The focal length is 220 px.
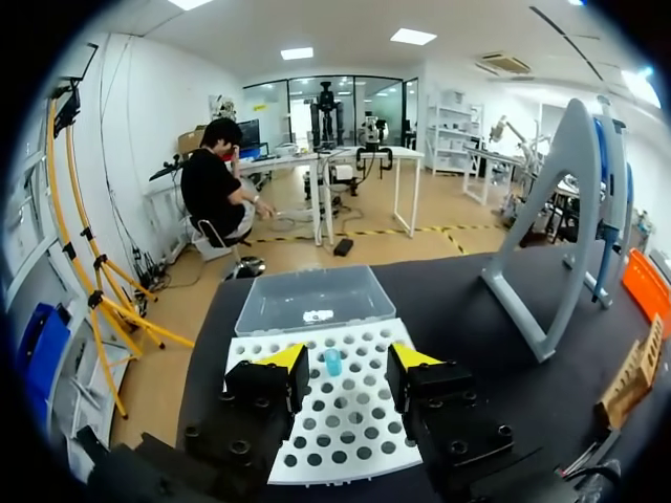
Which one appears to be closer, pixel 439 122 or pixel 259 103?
pixel 439 122

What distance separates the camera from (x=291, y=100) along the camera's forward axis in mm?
4166

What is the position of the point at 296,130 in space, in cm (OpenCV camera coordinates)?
(-122.4, -320.2, 462.3)

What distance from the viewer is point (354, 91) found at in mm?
4180

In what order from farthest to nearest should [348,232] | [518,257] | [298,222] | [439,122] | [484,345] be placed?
[439,122], [298,222], [348,232], [518,257], [484,345]

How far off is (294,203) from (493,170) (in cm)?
398.4

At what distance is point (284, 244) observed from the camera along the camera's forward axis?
6.130 feet

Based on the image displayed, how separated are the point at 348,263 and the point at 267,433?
5.143 feet

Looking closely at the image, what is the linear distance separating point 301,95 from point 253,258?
4674mm

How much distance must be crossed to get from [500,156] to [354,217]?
7.828ft

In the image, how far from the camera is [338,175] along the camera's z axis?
279.6 centimetres

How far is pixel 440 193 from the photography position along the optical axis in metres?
2.944

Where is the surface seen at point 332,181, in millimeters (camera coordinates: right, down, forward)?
(-187, -1091, 2876)

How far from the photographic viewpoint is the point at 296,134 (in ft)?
15.340

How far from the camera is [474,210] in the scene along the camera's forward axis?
2.474 m

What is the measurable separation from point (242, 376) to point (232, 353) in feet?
0.249

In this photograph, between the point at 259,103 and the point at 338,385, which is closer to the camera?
the point at 338,385

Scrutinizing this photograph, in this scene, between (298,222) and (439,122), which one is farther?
(439,122)

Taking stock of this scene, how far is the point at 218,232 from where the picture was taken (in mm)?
1135

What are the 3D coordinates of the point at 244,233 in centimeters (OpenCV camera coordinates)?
(-63.2, -18.2, 127.5)

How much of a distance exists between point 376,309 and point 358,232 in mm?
1820

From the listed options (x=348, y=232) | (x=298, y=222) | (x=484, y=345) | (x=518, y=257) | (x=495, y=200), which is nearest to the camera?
(x=484, y=345)

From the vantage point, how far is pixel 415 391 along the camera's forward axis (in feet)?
0.219
